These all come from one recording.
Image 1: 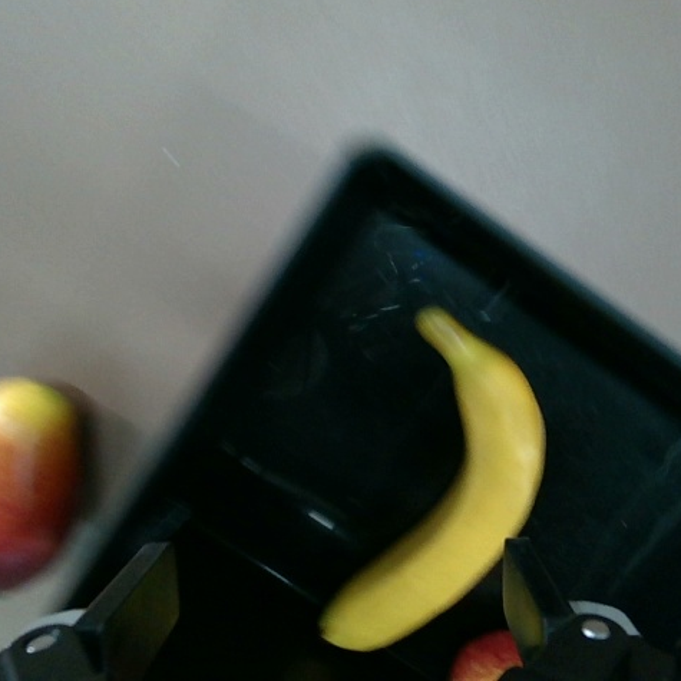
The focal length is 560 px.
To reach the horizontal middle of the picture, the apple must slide left.
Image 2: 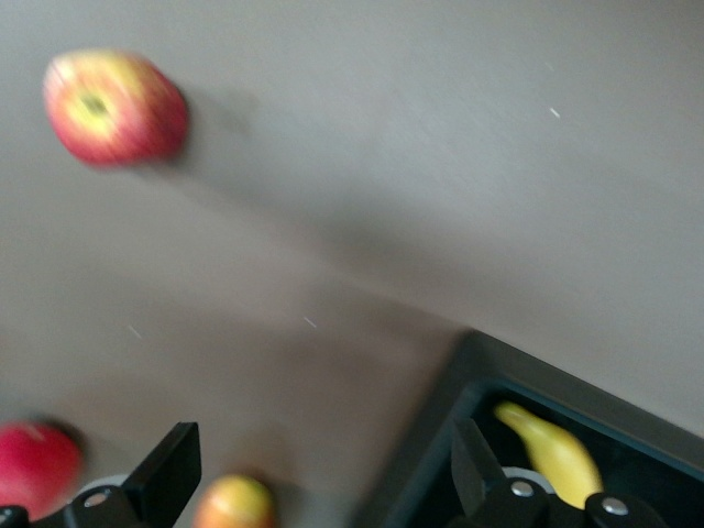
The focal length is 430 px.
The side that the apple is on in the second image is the left.
